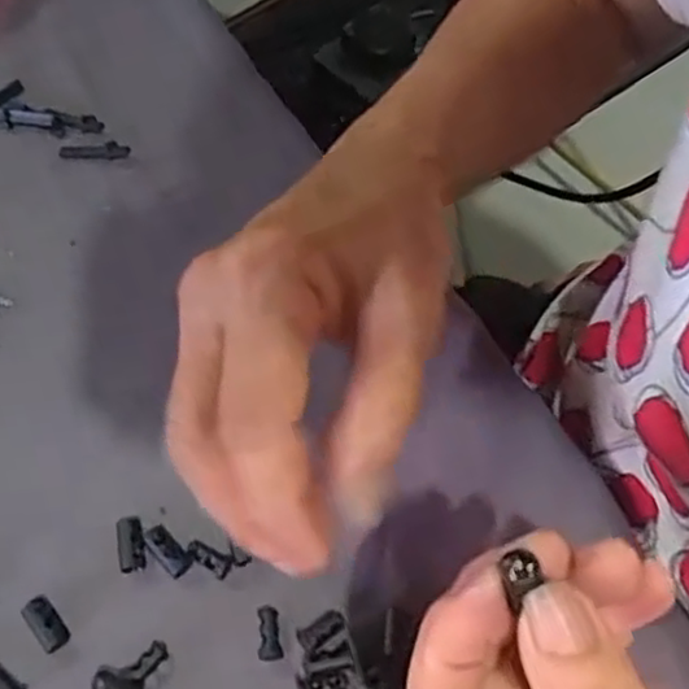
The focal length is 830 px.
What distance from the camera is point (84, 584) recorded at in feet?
0.947

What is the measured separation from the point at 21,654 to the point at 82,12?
0.313 metres

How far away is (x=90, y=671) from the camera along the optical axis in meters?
0.278

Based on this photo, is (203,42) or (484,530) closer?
(484,530)

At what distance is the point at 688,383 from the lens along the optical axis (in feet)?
0.813

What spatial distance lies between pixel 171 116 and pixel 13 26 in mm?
105

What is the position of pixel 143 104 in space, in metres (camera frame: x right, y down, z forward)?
(-0.099, -0.117, 0.393)

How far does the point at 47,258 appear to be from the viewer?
35.6cm

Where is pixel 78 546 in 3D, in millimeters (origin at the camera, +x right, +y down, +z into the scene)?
(-98, 75, 294)

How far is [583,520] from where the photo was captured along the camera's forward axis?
0.312 meters

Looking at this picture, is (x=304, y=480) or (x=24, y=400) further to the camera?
(x=24, y=400)

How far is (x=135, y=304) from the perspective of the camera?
346 mm

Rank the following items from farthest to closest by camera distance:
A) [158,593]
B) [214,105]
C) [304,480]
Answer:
[214,105] > [158,593] > [304,480]

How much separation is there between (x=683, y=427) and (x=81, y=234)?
9.96 inches

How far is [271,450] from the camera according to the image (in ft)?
0.664

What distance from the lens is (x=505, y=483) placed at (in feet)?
1.040

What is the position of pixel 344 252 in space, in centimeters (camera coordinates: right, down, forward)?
(-0.1, -2.4, 21.7)

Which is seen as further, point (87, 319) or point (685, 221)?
point (87, 319)

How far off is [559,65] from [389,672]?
220 mm

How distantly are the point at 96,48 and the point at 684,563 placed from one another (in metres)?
0.343

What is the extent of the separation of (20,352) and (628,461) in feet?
0.785

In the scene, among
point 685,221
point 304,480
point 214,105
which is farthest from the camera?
point 214,105

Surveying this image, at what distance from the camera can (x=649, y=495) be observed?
30.8 cm
